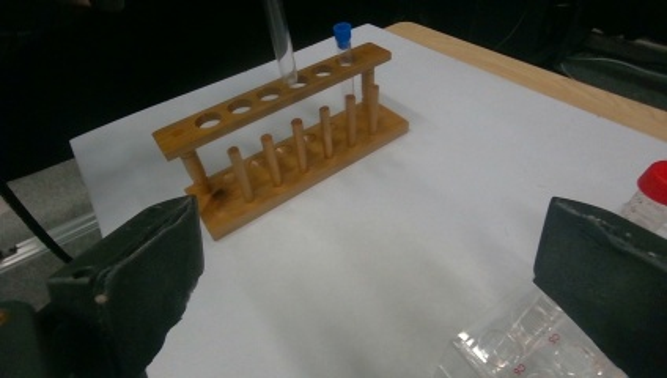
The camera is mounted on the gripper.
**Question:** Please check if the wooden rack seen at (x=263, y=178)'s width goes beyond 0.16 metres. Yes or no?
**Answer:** No.

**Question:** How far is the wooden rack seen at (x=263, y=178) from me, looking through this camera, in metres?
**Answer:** 0.335 metres.

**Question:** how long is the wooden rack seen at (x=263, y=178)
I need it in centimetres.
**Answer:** 19.4 centimetres.

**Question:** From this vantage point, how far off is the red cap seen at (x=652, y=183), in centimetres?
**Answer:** 15.6 centimetres.

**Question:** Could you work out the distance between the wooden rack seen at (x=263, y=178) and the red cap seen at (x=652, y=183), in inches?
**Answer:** 11.0 inches.

